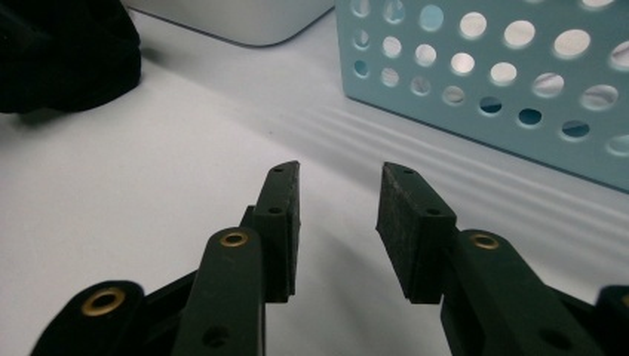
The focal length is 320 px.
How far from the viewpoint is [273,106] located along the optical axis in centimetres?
18.2

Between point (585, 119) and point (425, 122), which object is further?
point (425, 122)

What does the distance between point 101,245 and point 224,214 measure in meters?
0.055

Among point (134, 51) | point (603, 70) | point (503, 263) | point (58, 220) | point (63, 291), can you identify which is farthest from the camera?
point (134, 51)

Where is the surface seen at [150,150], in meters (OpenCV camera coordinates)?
(-0.087, -0.015, 0.171)

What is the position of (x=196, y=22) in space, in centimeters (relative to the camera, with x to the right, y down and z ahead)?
(-8.5, -11.3, 23.3)

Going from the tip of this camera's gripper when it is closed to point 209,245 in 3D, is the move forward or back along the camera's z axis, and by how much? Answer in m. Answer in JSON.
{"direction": "back", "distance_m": 0.046}

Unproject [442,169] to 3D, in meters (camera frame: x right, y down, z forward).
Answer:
(0.057, -0.004, 0.143)

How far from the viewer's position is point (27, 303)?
127mm

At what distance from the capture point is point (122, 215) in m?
0.147

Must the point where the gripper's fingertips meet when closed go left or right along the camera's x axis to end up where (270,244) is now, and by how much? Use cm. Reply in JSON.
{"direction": "left", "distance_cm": 1.9}

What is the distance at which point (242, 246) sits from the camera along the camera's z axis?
6.7cm

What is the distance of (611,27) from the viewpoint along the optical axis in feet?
0.299

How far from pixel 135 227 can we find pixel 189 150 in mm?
47

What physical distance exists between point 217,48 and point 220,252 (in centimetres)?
20.1

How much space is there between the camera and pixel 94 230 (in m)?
0.144

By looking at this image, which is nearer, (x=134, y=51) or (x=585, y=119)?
(x=585, y=119)

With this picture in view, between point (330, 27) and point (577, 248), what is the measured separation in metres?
0.193

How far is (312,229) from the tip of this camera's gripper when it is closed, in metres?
0.026

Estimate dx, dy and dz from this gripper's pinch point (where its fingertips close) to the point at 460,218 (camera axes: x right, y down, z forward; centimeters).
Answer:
(4.9, 1.0, 1.5)

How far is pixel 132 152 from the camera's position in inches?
6.77

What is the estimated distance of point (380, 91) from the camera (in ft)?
0.521

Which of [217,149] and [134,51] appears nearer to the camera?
[217,149]

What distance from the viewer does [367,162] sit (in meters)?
0.150

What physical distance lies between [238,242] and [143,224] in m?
0.096

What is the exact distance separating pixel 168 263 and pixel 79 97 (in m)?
0.134

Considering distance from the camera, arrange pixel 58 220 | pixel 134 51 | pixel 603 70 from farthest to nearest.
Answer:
pixel 134 51
pixel 58 220
pixel 603 70
